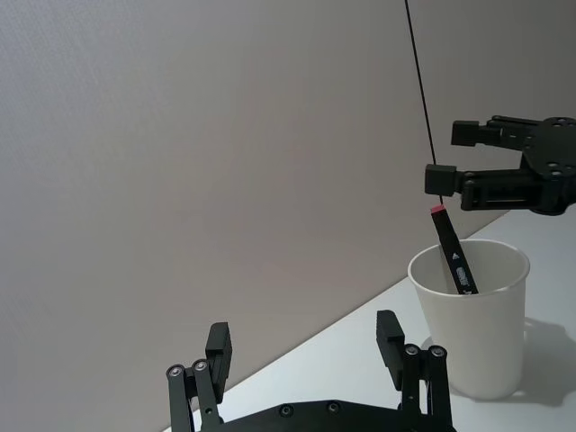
Input: What's nearer the camera in this picture, the red-topped pen at (452, 256) or pixel (222, 148)?
Output: The red-topped pen at (452, 256) is nearer the lens.
Input: which one is more distant pixel (160, 116) or pixel (489, 346)
Output: pixel (160, 116)
Input: Answer this for the image: pixel (8, 166) closer to the camera than pixel (422, 328)?
Output: Yep.
Input: Say the depth of pixel (208, 224). Report lengths in cm.
Output: Estimated at 35.3 centimetres.
Input: From pixel (8, 166), how far is the red-topped pen at (452, 256) (cm)?
Output: Close to 36.8 centimetres.
Input: How far away does pixel (75, 378) sit from the point where this was shot (cm)?
Output: Looks like 31.0 centimetres.
Input: distance from pixel (222, 148) to pixel (75, 378) (cm)?
Output: 24.7 centimetres or so.
